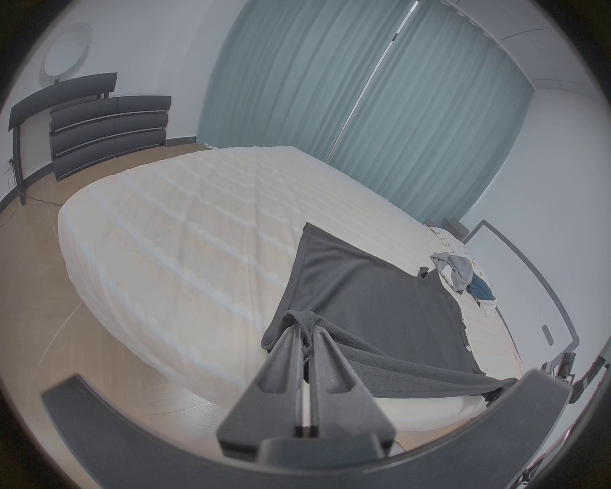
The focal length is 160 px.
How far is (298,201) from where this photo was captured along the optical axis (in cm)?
47.8

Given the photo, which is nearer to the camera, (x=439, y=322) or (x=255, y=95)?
(x=439, y=322)

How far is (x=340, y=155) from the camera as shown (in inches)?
56.99

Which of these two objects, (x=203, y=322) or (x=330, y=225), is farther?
(x=330, y=225)

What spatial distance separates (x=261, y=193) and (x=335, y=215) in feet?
0.789

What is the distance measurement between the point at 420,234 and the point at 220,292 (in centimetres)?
116.6

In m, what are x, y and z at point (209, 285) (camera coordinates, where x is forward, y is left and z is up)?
(0.190, 0.122, -0.052)

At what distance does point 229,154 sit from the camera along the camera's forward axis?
1.826 ft

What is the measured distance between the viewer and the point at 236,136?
1.570 m

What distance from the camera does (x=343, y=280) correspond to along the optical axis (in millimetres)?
302

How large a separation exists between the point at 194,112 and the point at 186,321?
232.7cm

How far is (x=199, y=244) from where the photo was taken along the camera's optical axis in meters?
0.225

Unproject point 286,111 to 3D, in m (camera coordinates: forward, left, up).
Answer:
(1.337, 0.175, 1.298)

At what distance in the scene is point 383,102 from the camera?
43.26 inches

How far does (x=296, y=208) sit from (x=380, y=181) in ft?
4.661

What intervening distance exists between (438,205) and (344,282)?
1.925 metres

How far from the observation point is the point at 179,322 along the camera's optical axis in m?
0.145

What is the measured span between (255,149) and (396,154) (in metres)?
1.322

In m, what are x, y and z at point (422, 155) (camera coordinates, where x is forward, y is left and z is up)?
(1.270, -1.141, 0.869)

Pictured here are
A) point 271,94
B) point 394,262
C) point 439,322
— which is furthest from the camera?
point 271,94

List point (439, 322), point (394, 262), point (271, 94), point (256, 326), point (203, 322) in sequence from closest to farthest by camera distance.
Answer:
1. point (203, 322)
2. point (256, 326)
3. point (439, 322)
4. point (394, 262)
5. point (271, 94)

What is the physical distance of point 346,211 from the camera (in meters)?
0.595

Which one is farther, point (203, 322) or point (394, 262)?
point (394, 262)
